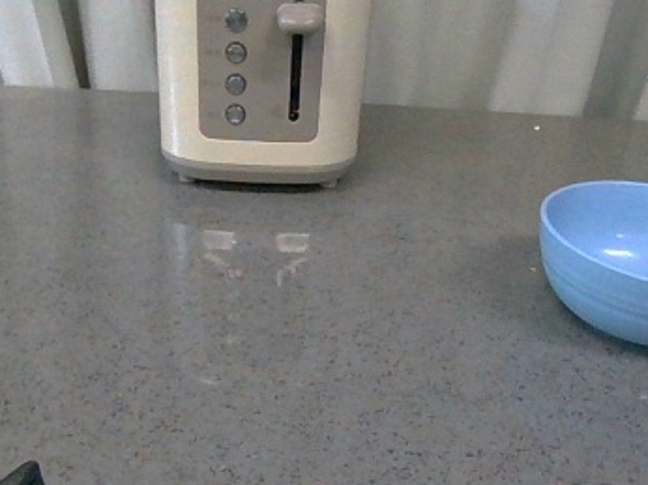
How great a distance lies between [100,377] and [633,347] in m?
0.282

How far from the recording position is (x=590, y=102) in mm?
829

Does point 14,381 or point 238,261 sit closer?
point 14,381

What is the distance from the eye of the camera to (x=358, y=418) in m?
0.340

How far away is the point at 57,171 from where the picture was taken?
1.964ft

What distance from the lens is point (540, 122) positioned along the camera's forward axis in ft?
2.605

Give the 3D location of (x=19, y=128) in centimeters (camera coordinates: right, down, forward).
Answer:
(-28.1, -10.5, 69.1)

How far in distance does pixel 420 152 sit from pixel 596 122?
0.752 ft

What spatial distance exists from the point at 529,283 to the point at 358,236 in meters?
0.118

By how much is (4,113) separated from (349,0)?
15.28 inches

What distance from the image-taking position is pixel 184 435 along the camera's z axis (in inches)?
12.57

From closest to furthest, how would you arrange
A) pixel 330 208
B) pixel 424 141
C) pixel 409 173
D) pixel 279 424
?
pixel 279 424
pixel 330 208
pixel 409 173
pixel 424 141

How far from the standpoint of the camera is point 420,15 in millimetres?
765

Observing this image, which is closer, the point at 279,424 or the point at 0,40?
the point at 279,424

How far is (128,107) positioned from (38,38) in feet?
0.376

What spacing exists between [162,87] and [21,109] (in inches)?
10.22

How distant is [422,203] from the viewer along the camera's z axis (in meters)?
0.581

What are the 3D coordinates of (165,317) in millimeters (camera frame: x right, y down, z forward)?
(-88, 42, 409)

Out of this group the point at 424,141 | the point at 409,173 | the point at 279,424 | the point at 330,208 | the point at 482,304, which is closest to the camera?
the point at 279,424

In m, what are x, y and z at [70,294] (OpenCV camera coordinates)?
(-0.146, 0.030, 0.423)

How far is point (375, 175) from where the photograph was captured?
2.065 ft

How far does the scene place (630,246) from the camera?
481mm

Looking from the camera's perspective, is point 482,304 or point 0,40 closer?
point 482,304
